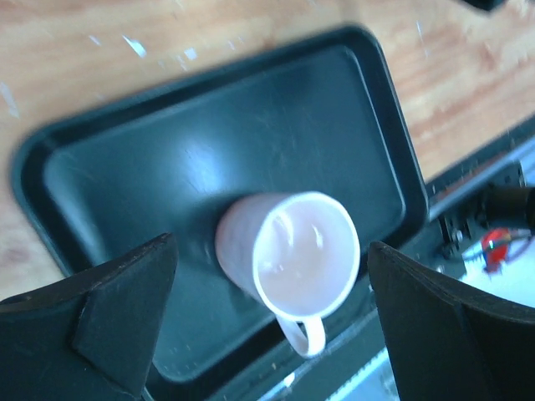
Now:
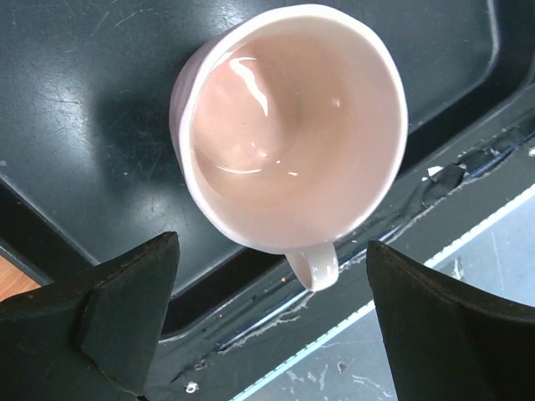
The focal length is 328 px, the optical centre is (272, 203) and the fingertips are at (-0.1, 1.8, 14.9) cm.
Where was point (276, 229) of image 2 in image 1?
[290, 307]
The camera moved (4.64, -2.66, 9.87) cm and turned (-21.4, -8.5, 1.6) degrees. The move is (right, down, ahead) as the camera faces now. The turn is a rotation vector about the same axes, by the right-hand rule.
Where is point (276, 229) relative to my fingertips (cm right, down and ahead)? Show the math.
In image 1: (290, 307)
Lens distortion: small
With the camera's turn undone = (290, 307) rotated by (21.4, 8.5, -1.6) degrees = (339, 181)
Disparity in x = 339 - 276 = 63 px
Pixels from centre = 339 - 272 = 67 px
Depth = (focal length × move right - pixels from centre × move ahead) / disparity = (328 × 4.64 - 67 × 9.87) / 63 = (1521.92 - 661.29) / 63 = 860.63 / 63 = 13.7 cm
Right of the camera = (x - centre x) × depth / focal length = (276 - 272) × 13.7 / 328 = 0.2 cm
Down from the camera = (y - centre y) × depth / focal length = (229 - 203) × 13.7 / 328 = 1.1 cm
From the fingertips = (right, down, depth) - fingertips = (0.2, 1.1, 13.7) - (-0.1, 1.8, 14.9) = (0.3, -0.7, -1.2) cm
Would closing now pinch that exact spot? maybe
